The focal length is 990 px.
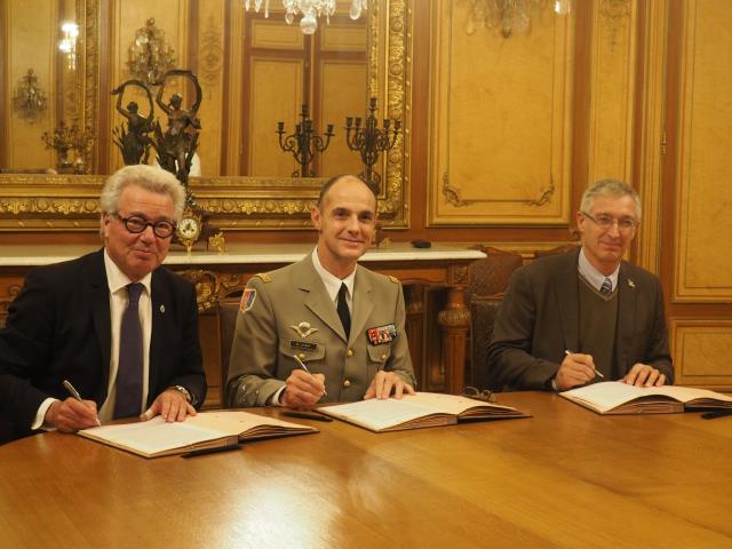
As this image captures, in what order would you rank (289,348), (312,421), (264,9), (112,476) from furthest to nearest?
(264,9), (289,348), (312,421), (112,476)

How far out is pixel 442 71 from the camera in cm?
536

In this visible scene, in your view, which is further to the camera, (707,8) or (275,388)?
(707,8)

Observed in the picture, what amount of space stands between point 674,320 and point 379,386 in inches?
155

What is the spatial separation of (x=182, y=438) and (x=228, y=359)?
0.70 metres

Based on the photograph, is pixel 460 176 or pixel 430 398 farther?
pixel 460 176

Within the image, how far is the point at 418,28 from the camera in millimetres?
5297

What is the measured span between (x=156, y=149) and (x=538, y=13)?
7.71ft

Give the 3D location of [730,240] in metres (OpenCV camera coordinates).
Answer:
(2.16, -0.20, 5.84)

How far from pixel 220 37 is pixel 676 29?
2.66 metres

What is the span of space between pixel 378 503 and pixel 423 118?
4009mm

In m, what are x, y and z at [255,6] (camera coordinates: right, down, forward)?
(-0.55, -1.33, 4.90)

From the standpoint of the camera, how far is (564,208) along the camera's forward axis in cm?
560

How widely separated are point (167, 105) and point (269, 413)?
2.73 m

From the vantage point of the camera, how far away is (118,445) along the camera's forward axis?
184 centimetres

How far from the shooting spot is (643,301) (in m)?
2.93

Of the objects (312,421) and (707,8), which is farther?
(707,8)

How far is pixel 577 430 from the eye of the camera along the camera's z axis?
210 cm

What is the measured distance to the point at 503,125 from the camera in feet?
18.0

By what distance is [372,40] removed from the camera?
5180mm

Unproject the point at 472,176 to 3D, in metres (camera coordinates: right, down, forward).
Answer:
(0.59, -0.54, 5.46)

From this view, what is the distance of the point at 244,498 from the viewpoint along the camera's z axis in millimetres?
1564

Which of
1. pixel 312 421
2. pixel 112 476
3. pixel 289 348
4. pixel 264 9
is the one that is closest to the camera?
pixel 112 476
